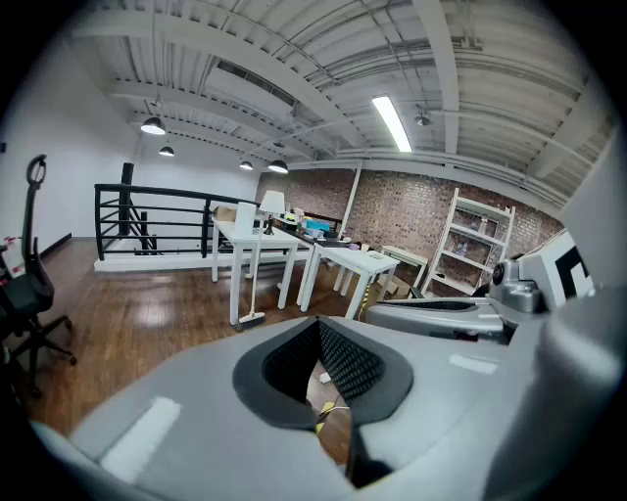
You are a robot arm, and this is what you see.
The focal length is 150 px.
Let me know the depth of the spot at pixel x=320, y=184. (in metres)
4.273 metres

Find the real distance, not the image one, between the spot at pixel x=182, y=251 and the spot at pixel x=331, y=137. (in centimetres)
384.0 centimetres

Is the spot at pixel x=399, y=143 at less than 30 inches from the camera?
no

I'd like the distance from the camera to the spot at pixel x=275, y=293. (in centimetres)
170.6 centimetres

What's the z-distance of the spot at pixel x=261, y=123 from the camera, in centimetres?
283.4 centimetres

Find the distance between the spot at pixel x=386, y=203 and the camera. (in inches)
118.7 inches

